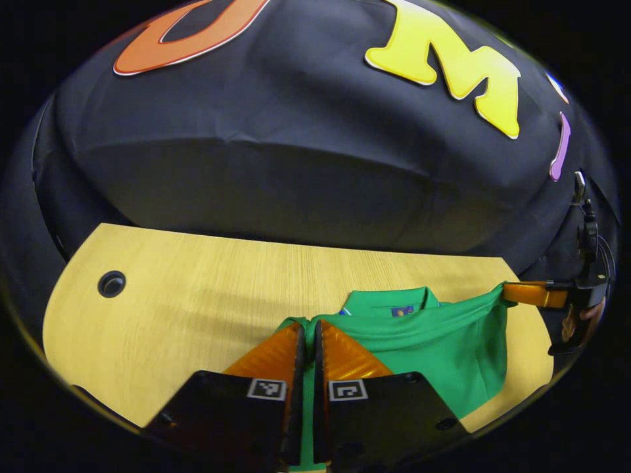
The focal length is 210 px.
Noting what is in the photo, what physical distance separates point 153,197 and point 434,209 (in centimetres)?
48.2

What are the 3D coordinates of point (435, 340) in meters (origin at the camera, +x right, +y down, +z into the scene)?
(0.163, 0.159, 0.218)

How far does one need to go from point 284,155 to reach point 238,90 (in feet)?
0.40

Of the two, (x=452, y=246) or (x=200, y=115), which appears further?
(x=452, y=246)

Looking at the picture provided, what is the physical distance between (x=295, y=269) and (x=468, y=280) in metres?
0.36

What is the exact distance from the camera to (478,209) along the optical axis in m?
0.34

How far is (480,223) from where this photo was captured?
359 mm

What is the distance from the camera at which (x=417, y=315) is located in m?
0.23

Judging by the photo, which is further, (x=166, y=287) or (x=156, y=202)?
(x=156, y=202)

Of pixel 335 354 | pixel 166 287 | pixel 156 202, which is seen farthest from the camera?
pixel 156 202

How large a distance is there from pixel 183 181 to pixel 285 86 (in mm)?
203

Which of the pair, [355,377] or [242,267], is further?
[242,267]

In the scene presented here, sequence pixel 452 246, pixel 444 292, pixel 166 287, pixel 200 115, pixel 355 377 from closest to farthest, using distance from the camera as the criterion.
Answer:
pixel 355 377
pixel 200 115
pixel 166 287
pixel 444 292
pixel 452 246

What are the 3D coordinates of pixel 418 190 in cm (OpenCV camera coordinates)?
(16.6, -8.6, 30.4)

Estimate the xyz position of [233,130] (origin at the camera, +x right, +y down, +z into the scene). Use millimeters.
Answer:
(-103, -153, 220)

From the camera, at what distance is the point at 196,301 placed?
8.84 inches

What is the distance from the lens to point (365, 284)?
308 millimetres

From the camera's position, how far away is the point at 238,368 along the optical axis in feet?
0.26

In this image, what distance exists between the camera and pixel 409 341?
0.20 meters

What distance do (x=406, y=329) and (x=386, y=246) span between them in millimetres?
207

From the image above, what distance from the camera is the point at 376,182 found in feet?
0.96

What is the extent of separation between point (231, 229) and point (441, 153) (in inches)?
14.34

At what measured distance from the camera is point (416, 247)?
0.40 m
